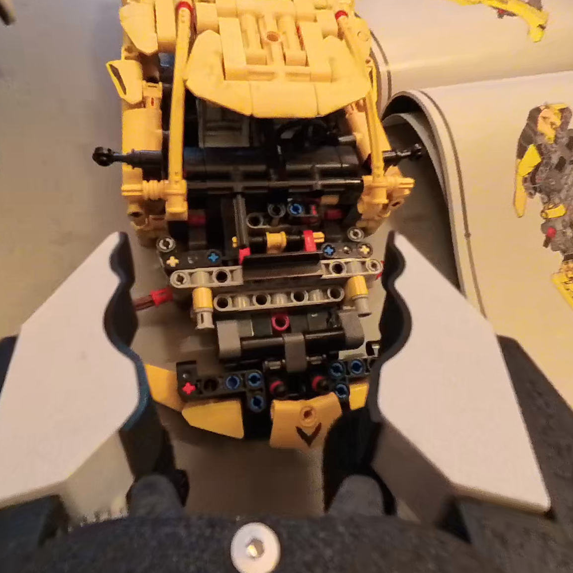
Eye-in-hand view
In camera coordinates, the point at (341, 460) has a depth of 0.164 m.
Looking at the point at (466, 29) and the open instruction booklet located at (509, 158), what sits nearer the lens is the open instruction booklet located at (509, 158).
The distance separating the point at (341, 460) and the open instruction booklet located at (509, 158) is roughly 0.164 m.
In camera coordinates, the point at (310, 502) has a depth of 0.161 m.
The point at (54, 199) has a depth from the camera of 0.180 m.
